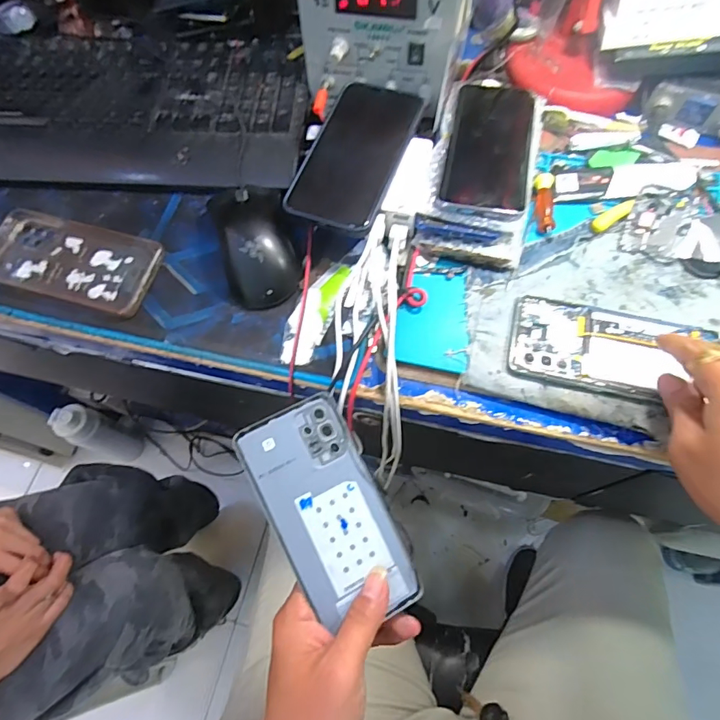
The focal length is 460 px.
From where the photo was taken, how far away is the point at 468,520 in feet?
3.51

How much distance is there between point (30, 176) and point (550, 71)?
1.802 ft

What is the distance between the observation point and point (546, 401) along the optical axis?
35.3 cm

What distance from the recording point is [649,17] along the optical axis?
0.41m

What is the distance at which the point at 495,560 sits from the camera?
1.04 m

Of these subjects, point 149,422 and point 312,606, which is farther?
point 149,422

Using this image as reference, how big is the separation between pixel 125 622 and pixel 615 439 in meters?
0.55

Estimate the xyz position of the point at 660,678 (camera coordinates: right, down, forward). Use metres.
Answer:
(0.304, 0.322, 0.464)

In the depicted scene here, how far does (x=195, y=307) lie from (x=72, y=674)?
0.45 m

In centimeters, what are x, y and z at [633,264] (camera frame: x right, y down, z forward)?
(23.7, -8.3, 39.7)

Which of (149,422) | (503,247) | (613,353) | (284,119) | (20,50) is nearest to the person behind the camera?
(613,353)

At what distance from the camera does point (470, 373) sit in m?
0.36

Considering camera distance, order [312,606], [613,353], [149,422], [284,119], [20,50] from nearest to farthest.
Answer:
1. [312,606]
2. [613,353]
3. [284,119]
4. [20,50]
5. [149,422]

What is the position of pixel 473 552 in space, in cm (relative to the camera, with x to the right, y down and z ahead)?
(26.0, 44.1, 105.2)

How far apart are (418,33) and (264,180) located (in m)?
0.19

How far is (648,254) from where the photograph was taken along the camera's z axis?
1.313 feet

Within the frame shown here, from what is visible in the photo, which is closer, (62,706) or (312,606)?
(312,606)

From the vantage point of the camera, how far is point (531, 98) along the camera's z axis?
0.43m

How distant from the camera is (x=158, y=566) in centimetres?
56.4

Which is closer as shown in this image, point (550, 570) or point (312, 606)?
point (312, 606)

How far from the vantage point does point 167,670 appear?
97.5cm

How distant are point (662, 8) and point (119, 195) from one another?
538 mm

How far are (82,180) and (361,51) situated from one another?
0.31 meters
